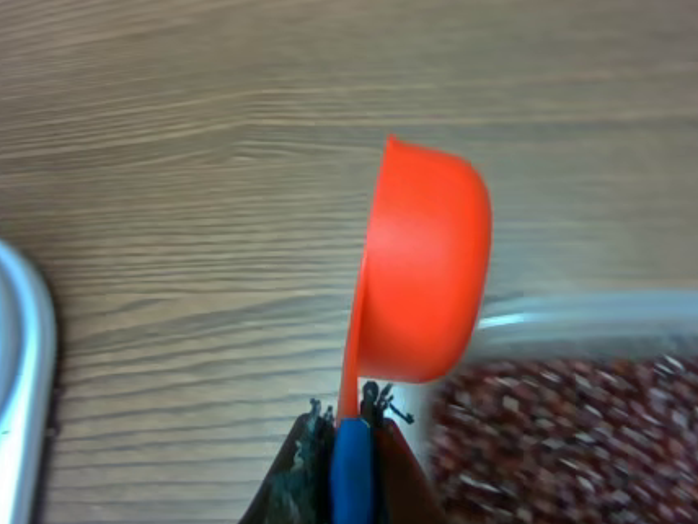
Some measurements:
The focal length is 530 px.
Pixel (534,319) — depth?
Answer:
172 millimeters.
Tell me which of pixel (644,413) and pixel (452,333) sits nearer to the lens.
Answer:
Pixel (452,333).
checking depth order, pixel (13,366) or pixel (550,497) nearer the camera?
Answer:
Pixel (550,497).
